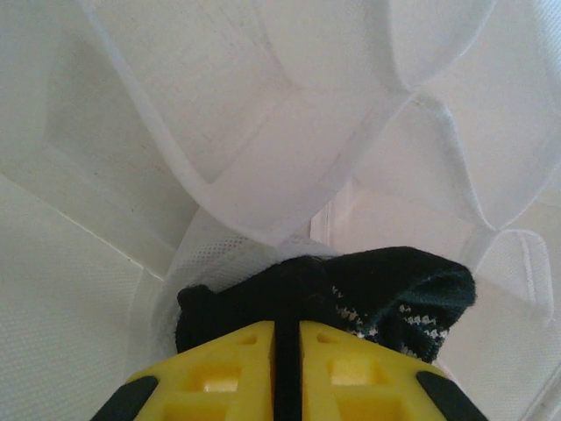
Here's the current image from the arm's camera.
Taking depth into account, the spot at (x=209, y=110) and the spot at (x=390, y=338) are 12cm apart.
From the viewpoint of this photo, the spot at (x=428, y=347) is 10cm away.
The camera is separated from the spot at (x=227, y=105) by 16cm.
